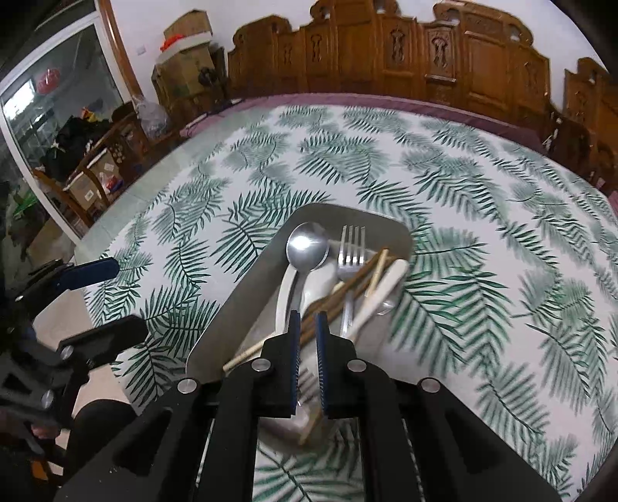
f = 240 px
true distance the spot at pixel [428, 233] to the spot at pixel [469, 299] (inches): 3.7
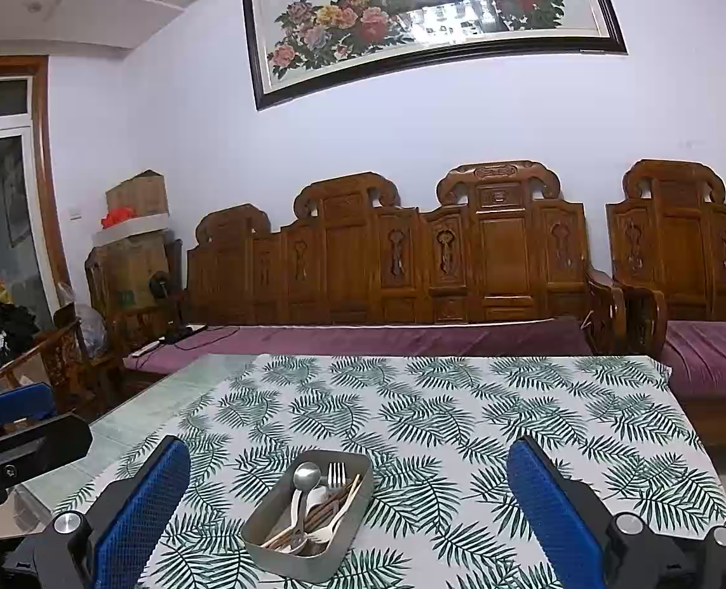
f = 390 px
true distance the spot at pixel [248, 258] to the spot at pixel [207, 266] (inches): 12.2
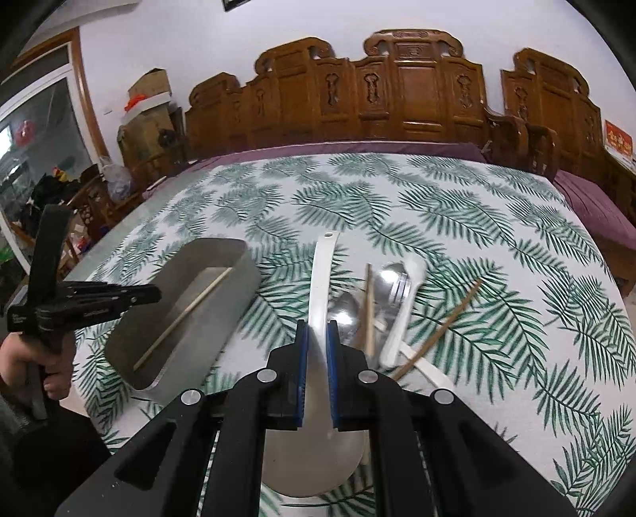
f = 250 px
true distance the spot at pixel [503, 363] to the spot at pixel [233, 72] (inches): 76.0
